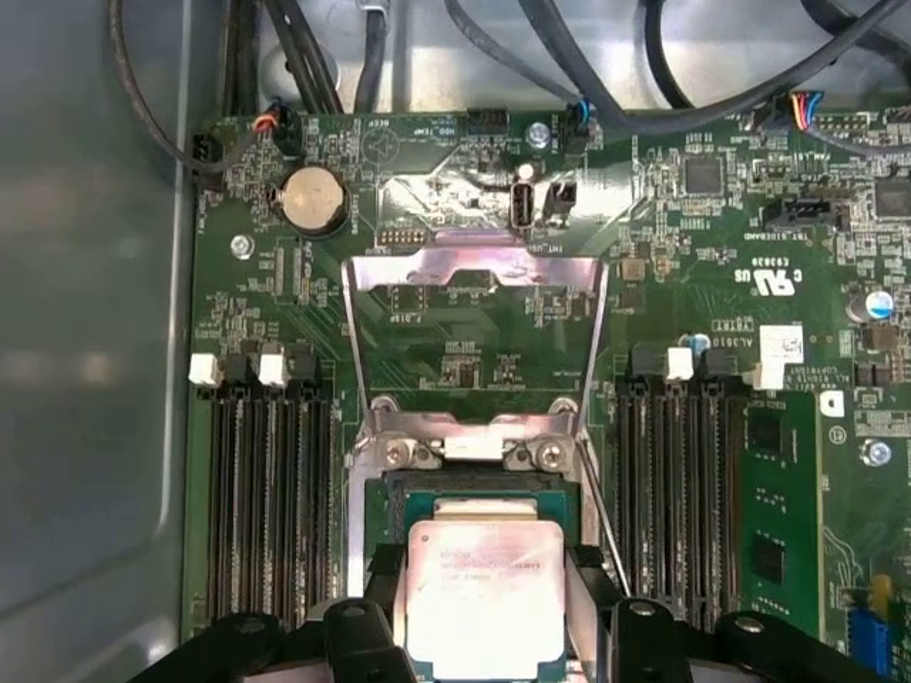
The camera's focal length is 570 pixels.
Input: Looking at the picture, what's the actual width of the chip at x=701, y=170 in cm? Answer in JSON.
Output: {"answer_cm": 1.1}
